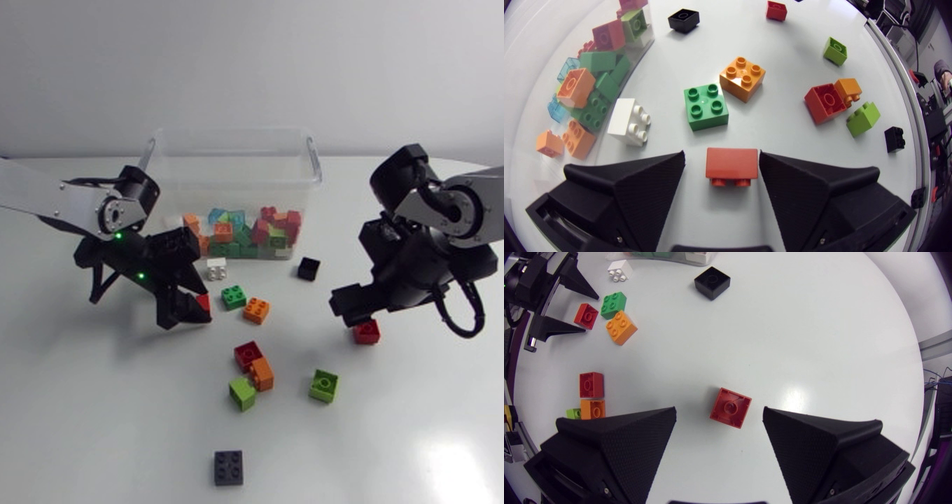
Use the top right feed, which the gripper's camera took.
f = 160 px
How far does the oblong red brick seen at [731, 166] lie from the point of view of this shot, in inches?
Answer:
Roughly 3.6 in.
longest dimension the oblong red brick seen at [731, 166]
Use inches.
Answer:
About 1.2 in, I think.
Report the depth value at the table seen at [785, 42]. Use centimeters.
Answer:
19.0 cm.
